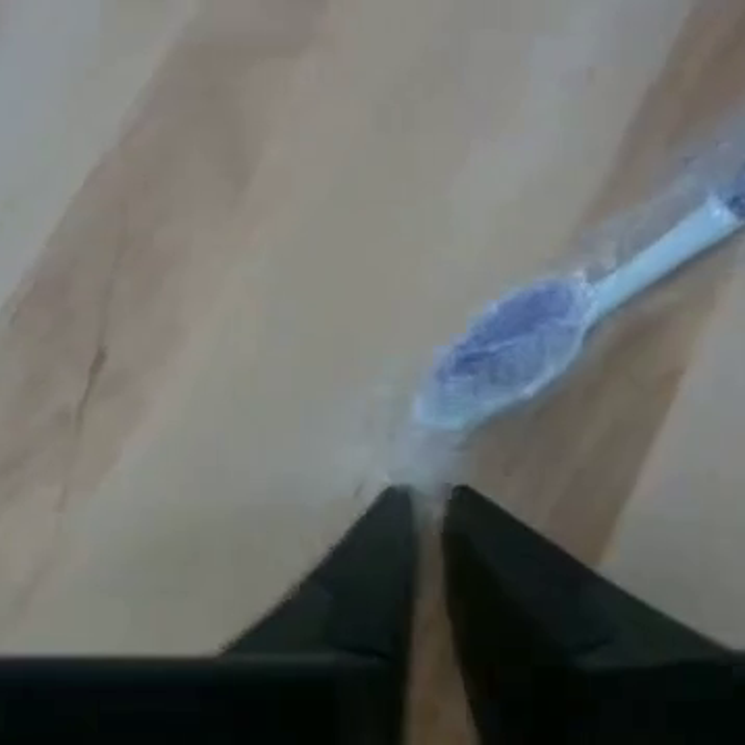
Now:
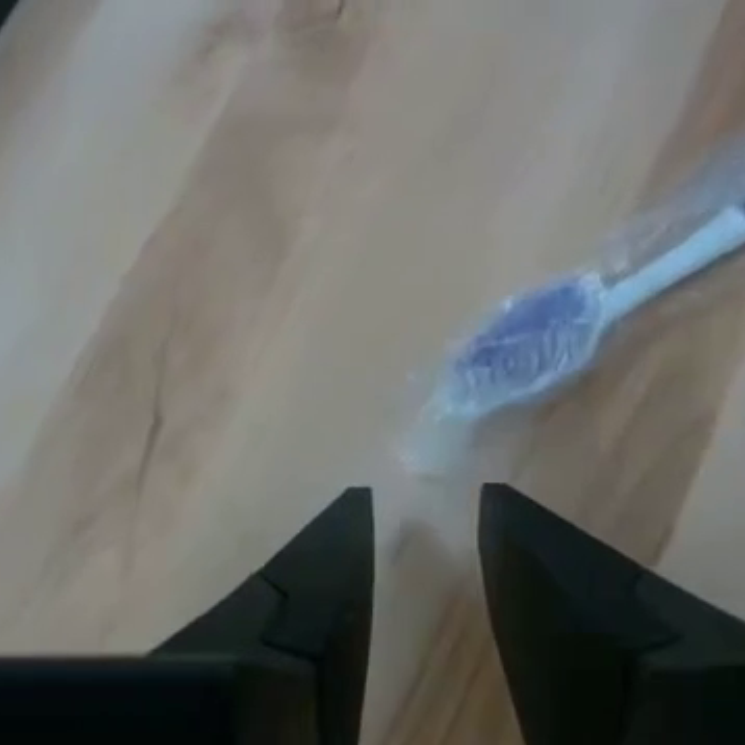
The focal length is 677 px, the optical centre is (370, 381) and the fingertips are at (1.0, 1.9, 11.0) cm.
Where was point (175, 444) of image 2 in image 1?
[119, 381]
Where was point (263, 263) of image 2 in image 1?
[219, 199]
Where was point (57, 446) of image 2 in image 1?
out of view
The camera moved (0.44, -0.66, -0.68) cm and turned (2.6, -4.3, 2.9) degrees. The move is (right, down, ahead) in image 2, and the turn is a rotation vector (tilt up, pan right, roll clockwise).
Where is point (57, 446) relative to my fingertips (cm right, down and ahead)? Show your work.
Same point in image 1: out of view, so can't triangulate
Estimated depth ≈ 15.0 cm
Right of the camera = (x − centre x) × depth / focal length = (57 − 370) × 15.0 / 677 = -6.9 cm
Down from the camera = (y − centre y) × depth / focal length = (446 − 381) × 15.0 / 677 = 1.4 cm
Offset = (right, down, depth) − fingertips = (-6.9, 1.4, 15.0) − (1.0, 1.9, 11.0) = (-7.9, -0.5, 4.0) cm
Between the fingers? no
